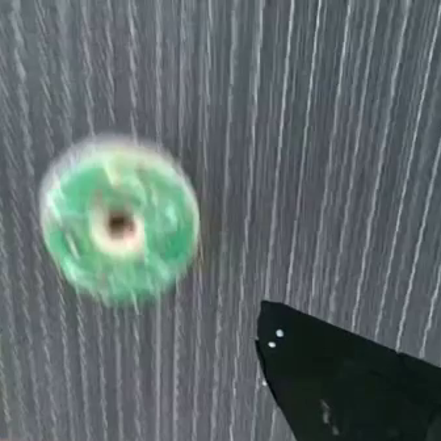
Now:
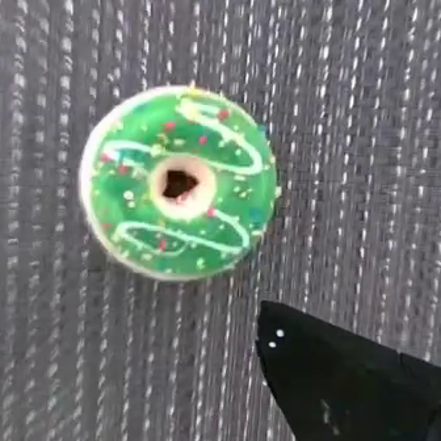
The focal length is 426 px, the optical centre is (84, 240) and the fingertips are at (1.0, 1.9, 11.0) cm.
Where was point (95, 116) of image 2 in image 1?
[54, 154]
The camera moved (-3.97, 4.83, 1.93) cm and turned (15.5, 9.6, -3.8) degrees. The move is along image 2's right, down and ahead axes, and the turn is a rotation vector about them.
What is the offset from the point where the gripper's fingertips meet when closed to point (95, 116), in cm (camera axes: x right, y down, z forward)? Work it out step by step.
In image 1: (54, 154)
Lens distortion: small
Corrected for the turn = (54, 154) rotated by (-15.5, -9.6, 3.8) degrees = (-16, 266)
Parallax in y = 266 - 116 = 150 px
Pixels from centre = 266 - 240 = 26 px
Depth = (focal length * move down - pixels from centre * move ahead) / parallax = (426 * 4.83 - 26 * 1.93) / 150 = (2057.58 - 50.18) / 150 = 2007.4 / 150 = 13.4 cm
Right of the camera = (x - centre x) * depth / focal length = (95 - 84) * 13.4 / 426 = 0.3 cm
Down from the camera = (y - centre y) * depth / focal length = (116 - 240) * 13.4 / 426 = -3.9 cm
Offset = (right, down, depth) - fingertips = (0.3, -3.9, 13.4) - (1.0, 1.9, 11.0) = (-0.7, -5.8, 2.4) cm
Would the fingertips close on that exact spot? no
